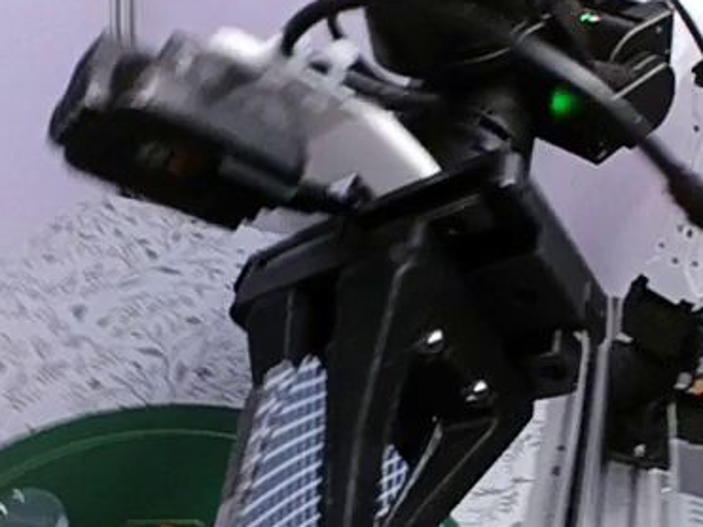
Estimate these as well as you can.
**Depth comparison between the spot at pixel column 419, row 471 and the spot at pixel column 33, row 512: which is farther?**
the spot at pixel column 33, row 512

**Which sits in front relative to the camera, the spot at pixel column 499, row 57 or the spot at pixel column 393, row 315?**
the spot at pixel column 393, row 315

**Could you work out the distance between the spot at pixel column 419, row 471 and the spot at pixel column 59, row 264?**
71.9 centimeters

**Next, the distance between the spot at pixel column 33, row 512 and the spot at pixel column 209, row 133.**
41.9 centimeters

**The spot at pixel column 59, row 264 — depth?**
76.0 centimeters

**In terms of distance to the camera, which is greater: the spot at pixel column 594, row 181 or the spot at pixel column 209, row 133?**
the spot at pixel column 594, row 181

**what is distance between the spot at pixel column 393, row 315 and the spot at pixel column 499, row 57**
10.6 centimeters

